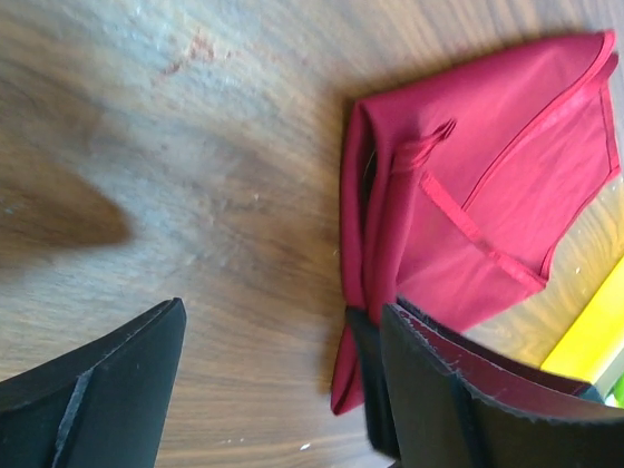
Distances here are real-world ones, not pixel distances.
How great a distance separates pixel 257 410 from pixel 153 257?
0.139 meters

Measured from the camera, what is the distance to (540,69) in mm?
235

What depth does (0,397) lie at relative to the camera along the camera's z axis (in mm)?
69

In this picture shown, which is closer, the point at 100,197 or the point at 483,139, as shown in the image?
the point at 100,197

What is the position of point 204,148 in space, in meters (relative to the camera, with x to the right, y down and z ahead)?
(-0.039, -0.031, 0.158)

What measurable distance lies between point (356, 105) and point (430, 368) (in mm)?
125

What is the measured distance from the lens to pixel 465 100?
21.1 cm

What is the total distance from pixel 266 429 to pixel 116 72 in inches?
9.13

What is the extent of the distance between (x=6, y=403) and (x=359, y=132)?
157 mm

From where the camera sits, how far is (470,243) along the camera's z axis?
311 millimetres

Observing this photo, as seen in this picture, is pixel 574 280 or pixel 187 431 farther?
pixel 574 280

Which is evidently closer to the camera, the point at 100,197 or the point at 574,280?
the point at 100,197

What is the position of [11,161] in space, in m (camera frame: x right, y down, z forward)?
(-0.088, -0.021, 0.124)

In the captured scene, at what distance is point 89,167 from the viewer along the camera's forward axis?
0.453ft

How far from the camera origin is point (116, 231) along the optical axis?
154mm

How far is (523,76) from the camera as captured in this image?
0.229m

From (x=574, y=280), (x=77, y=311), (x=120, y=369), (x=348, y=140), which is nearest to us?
(x=120, y=369)

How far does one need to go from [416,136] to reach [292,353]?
5.52 inches

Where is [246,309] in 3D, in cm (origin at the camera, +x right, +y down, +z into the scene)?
(-3.2, 3.7, 21.2)

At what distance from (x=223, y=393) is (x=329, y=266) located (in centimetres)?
9.0

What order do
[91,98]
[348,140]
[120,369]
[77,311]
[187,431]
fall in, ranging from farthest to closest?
[187,431] > [348,140] > [77,311] > [91,98] > [120,369]

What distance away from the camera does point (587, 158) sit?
357 millimetres

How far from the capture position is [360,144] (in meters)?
0.191
